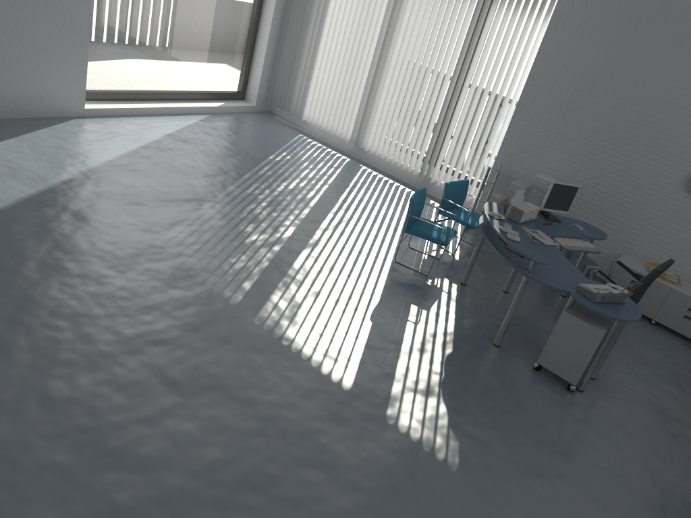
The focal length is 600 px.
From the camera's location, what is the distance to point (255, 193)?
688 cm

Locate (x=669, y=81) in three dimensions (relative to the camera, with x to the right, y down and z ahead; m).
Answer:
(3.45, -1.89, 6.38)

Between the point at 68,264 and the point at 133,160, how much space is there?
2449 mm

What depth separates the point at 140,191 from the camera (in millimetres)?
6119

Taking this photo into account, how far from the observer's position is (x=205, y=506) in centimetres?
307

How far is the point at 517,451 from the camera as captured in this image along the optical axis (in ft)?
13.4

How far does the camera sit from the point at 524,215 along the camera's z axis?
19.5 feet

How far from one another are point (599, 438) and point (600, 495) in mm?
626

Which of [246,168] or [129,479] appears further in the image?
[246,168]

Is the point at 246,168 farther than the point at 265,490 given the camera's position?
Yes

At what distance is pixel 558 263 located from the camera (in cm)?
529

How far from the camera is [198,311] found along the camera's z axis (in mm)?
4555

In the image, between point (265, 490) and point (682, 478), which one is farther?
point (682, 478)

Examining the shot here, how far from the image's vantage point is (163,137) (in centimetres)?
771

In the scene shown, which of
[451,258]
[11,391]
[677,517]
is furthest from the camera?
[451,258]

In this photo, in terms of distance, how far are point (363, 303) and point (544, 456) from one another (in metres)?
1.96

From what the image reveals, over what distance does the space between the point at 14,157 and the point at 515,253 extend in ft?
16.4

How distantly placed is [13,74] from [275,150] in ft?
10.7

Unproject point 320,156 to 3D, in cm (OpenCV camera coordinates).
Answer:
(-37, -150, 875)

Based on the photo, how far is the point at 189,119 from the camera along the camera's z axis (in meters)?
8.67

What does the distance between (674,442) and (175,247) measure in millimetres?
4414

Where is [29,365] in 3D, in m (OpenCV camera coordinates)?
(-1.91, 0.64, 3.61)

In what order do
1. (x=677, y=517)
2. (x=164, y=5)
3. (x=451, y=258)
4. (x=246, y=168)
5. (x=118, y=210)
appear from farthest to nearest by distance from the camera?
(x=164, y=5) → (x=246, y=168) → (x=451, y=258) → (x=118, y=210) → (x=677, y=517)
